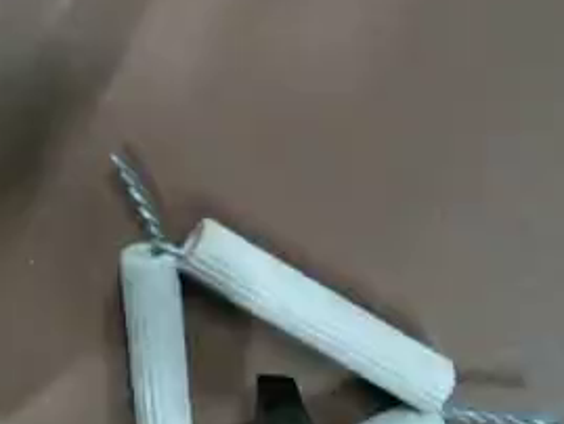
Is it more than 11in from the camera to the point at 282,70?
no
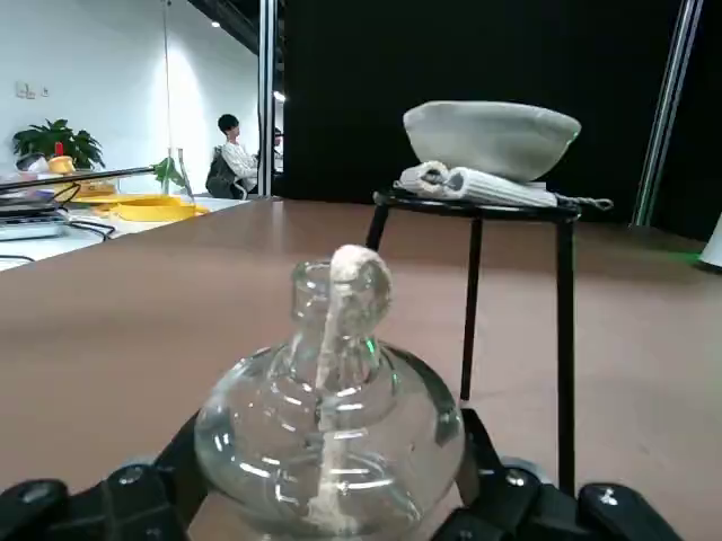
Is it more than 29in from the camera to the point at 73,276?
no
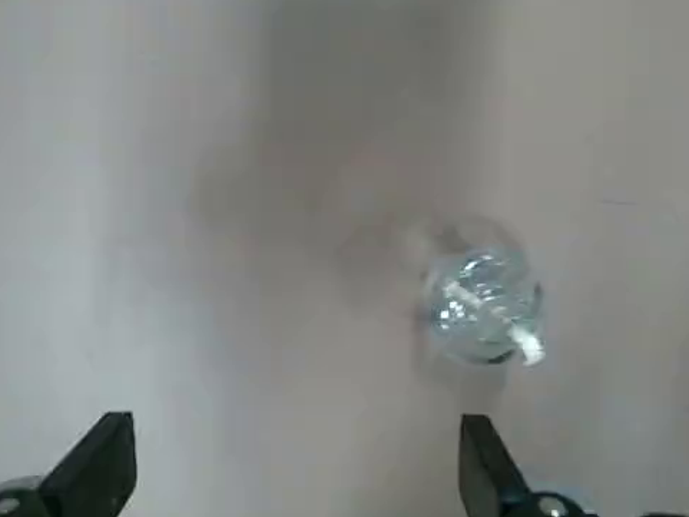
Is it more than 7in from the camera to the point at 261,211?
yes
